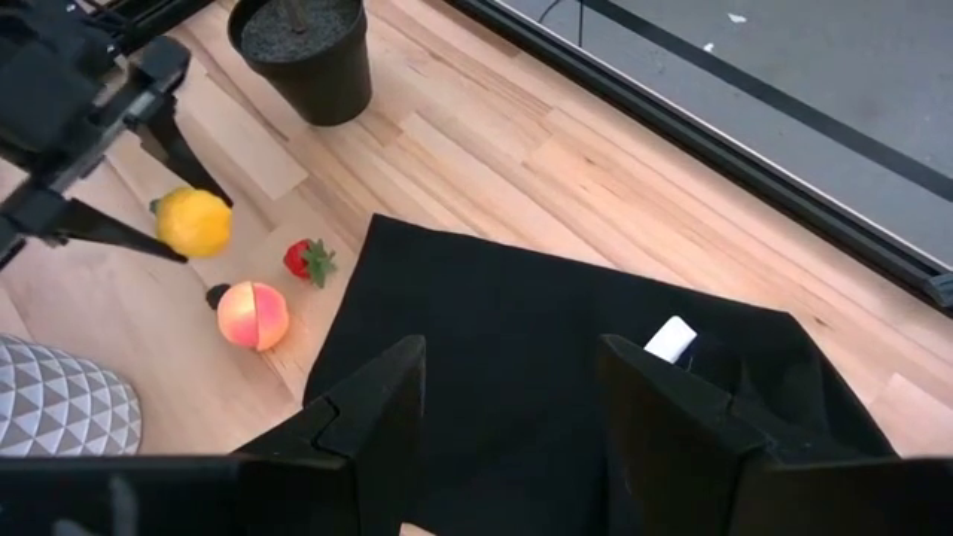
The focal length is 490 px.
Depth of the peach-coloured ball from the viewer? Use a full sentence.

The depth of the peach-coloured ball is 36.1 cm.

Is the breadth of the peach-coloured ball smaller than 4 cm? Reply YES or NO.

NO

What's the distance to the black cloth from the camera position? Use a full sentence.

From the lens, the black cloth is about 38.8 cm away.

